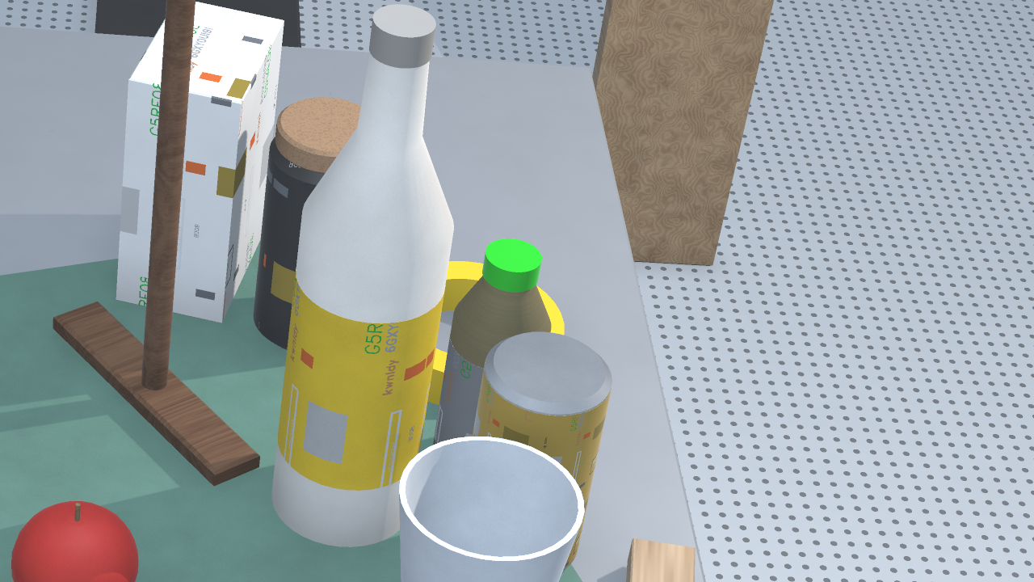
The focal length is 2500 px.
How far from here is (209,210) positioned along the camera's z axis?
1.419 meters

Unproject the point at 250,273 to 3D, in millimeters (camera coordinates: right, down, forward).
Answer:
(-161, -10, 1508)

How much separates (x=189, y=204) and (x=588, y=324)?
10.18 inches

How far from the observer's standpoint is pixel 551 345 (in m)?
1.290

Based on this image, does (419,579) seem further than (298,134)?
No

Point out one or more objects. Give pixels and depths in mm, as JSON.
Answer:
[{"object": "bottle", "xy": [366, 305], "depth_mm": 1231}]

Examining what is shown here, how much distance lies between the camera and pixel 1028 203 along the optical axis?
331.4cm

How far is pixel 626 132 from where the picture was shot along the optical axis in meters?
2.958

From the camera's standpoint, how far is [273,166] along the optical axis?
138.9 centimetres

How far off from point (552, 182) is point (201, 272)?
28.7 cm

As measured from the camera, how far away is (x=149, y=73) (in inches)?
54.53

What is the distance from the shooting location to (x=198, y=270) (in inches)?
56.88

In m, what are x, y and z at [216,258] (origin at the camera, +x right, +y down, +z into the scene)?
(-0.173, -0.019, 1.438)

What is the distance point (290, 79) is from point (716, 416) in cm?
125.6

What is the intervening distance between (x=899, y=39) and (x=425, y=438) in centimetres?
233.8

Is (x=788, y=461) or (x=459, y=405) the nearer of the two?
(x=459, y=405)

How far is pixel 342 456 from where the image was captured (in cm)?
128.9

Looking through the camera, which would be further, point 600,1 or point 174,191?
point 600,1
